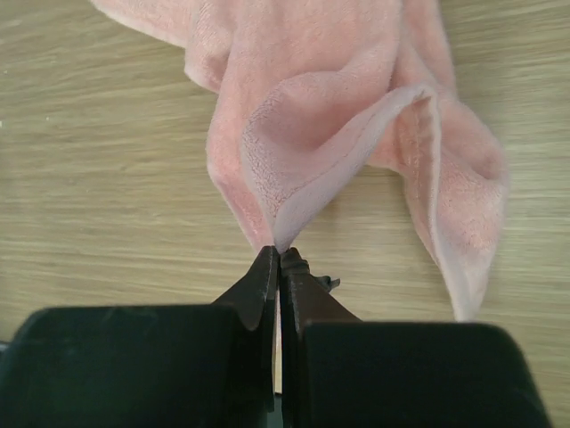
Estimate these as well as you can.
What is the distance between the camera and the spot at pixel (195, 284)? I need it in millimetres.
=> 324 mm.
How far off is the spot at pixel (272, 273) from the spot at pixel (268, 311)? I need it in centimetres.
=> 2.8 cm.
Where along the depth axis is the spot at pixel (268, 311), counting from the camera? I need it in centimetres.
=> 8.1 cm.
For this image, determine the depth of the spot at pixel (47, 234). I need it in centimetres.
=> 36.9 cm.
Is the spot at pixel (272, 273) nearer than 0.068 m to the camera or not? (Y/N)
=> N.
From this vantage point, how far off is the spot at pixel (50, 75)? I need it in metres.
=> 0.315 m.
